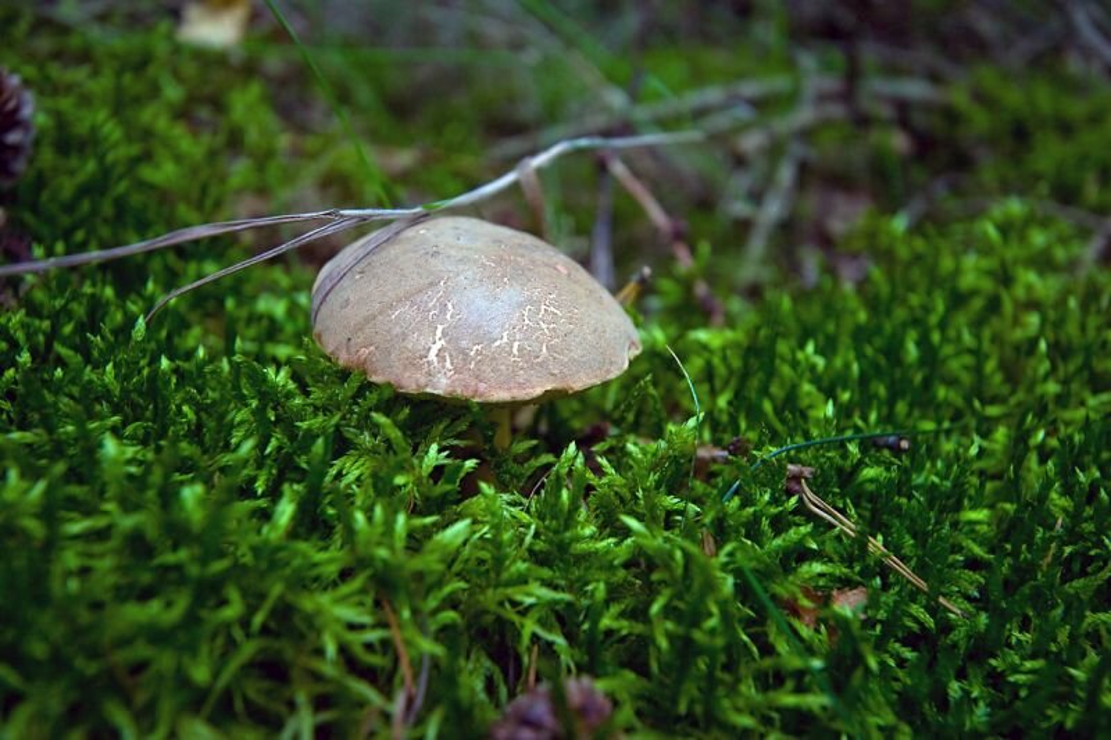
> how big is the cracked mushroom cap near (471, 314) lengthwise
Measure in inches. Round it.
approx. 2 in
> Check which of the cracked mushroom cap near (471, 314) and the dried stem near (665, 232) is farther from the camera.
the dried stem
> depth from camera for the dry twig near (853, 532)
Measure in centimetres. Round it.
approx. 18 cm
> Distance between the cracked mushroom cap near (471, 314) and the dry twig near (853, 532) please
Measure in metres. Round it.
approx. 0.08 m
